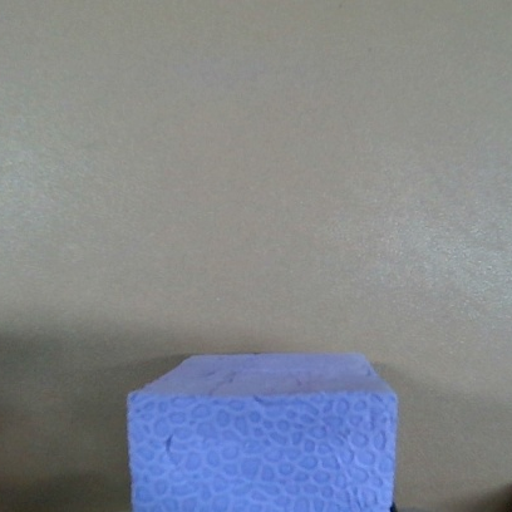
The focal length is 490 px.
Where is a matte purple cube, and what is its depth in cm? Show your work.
Location: (264, 446)
Edges: (130, 456), (395, 450)
Size in the image = √((395 - 130)² + (456 - 450)²) = 265 px
Actual size ≈ 5.9 cm
Depth = focal length · actual size / size in the image = 490 · 5.9 / 265 = 10.9 cm
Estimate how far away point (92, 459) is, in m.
0.181
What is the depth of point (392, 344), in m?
0.186
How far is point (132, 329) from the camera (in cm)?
18.2
